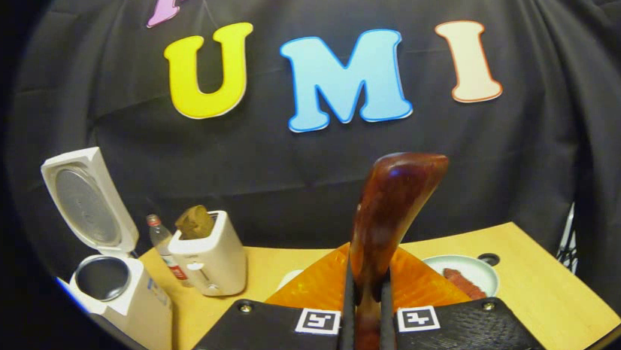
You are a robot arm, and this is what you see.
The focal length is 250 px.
the depth at point x=324, y=215 in mm?
approx. 697 millimetres
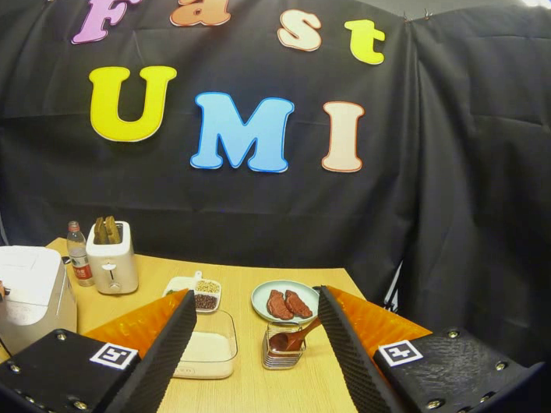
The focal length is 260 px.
the depth at point x=353, y=307 in mm?
approx. 124 millimetres
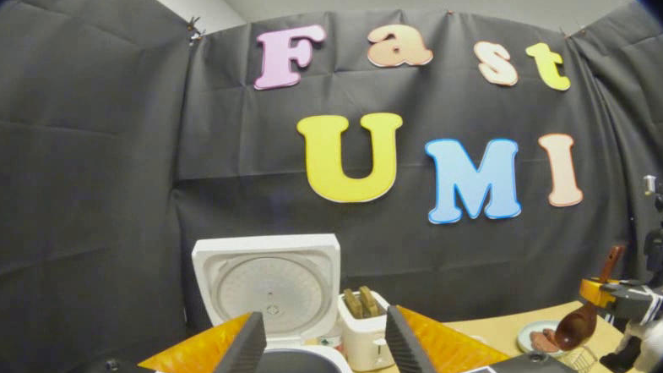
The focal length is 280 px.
the depth at point x=315, y=137 in mm?
approx. 926 millimetres
